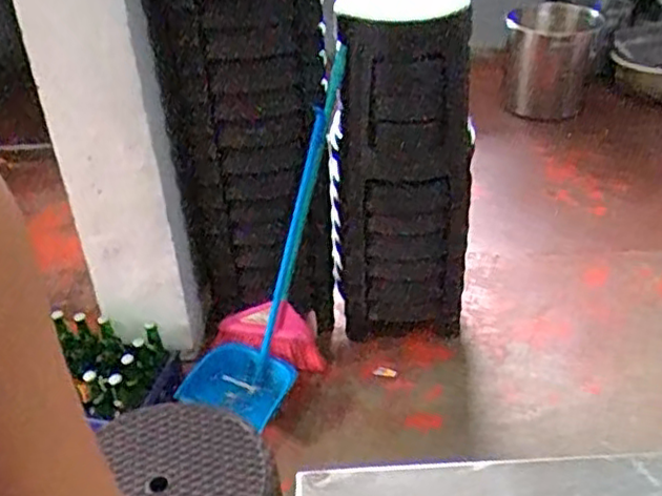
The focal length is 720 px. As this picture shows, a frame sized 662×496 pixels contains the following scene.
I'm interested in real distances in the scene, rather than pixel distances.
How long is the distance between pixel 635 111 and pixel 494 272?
2.327 ft

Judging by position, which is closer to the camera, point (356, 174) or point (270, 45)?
point (270, 45)

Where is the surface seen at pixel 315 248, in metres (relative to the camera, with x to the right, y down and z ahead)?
(-0.044, 0.002, 2.069)

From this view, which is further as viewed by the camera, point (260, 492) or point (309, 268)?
point (309, 268)

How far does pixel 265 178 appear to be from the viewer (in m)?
1.784

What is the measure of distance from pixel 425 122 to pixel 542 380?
73.5 cm

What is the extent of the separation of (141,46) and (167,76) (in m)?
0.091

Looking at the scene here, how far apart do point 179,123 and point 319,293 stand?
67.6 centimetres

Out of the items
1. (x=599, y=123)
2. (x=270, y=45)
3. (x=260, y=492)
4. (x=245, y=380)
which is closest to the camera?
(x=260, y=492)

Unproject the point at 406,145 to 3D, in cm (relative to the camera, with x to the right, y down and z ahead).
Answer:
(18.6, -25.4, 177.5)

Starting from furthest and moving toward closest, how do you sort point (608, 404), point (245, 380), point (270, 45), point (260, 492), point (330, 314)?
point (330, 314), point (245, 380), point (608, 404), point (270, 45), point (260, 492)

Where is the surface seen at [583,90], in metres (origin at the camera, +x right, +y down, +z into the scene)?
(0.964, -0.599, 2.725)

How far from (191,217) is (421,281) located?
667 millimetres

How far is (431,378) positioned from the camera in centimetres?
194.6

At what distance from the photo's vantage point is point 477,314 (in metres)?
2.086

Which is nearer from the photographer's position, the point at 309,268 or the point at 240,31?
the point at 240,31

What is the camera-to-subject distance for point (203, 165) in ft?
5.947

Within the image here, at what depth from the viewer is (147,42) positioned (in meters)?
1.676

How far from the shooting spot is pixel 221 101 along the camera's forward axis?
1669 millimetres

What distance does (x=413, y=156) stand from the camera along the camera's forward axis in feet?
5.923

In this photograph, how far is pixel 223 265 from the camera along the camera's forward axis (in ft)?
6.262

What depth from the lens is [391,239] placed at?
200.7cm

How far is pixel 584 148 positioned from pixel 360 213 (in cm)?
92.2
